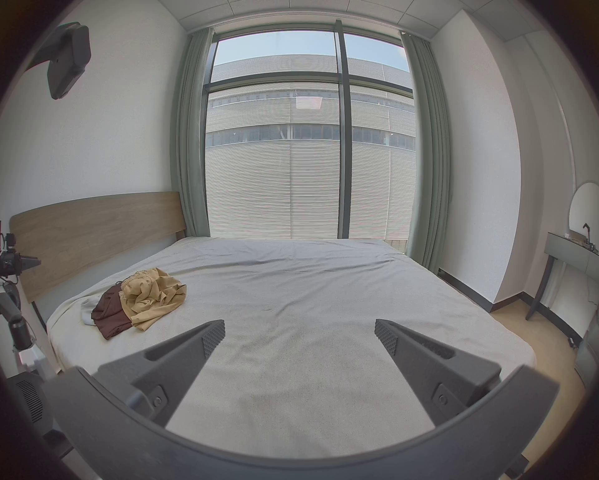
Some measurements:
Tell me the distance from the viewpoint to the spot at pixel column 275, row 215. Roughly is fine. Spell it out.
one hundred fifty-eight centimetres
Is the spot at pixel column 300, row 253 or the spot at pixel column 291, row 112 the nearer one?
the spot at pixel column 300, row 253
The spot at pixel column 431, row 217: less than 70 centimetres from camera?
no
